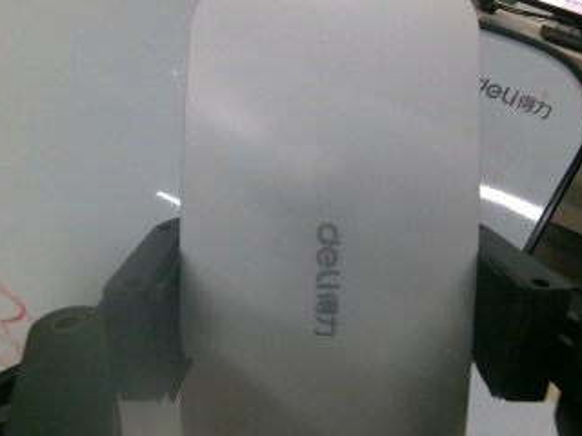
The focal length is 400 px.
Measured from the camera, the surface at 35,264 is 7.4 inches away.
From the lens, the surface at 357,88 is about 3.1 inches away.
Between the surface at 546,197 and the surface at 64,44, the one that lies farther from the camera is the surface at 64,44.
